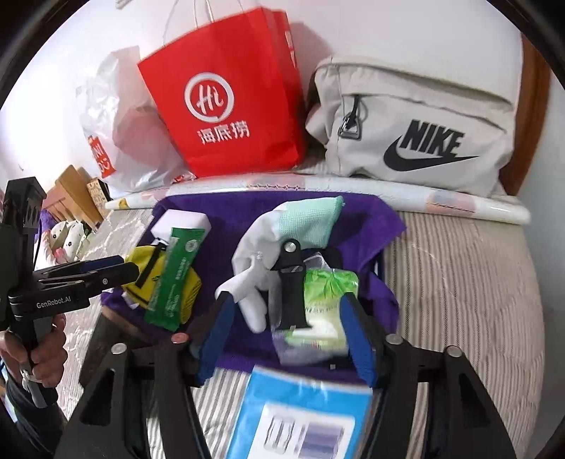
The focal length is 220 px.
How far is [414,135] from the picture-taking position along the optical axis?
0.711 feet

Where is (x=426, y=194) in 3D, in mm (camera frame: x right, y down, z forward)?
(183, -61, 238)

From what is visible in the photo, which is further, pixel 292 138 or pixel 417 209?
pixel 292 138

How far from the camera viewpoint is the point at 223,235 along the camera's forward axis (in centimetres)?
29.5

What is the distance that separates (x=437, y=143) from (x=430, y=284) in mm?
177

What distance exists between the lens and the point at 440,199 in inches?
9.10

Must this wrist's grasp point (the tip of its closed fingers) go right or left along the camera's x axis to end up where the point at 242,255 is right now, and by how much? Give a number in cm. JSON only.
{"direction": "left", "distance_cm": 4.0}

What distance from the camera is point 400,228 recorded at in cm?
21.9

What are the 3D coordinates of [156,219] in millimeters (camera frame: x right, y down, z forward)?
(-211, -33, 306)

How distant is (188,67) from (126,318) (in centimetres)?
34.2

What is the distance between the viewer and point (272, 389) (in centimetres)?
12.6

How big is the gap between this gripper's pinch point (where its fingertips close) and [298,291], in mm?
73

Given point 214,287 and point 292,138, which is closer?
point 214,287

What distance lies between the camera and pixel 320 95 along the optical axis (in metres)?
0.254

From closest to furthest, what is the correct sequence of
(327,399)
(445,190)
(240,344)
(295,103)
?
(327,399) < (240,344) < (445,190) < (295,103)

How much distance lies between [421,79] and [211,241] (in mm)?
366

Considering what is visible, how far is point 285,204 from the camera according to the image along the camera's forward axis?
8.82 inches

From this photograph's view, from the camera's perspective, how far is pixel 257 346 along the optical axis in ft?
0.647

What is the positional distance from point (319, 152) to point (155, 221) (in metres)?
0.306

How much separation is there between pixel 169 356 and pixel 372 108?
0.307 metres

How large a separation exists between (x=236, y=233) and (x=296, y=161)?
157mm

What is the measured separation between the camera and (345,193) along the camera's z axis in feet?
0.841

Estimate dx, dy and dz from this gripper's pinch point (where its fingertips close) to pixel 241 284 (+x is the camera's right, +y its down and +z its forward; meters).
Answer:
(-0.037, -0.001, 0.040)

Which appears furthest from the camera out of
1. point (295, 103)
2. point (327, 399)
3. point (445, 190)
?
point (295, 103)

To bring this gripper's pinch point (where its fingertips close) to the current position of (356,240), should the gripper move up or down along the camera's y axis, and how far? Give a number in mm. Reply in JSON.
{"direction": "up", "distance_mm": 37}

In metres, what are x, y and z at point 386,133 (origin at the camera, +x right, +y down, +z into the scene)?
(0.127, -0.136, 0.231)

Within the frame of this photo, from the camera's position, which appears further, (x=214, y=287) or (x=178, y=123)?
(x=178, y=123)
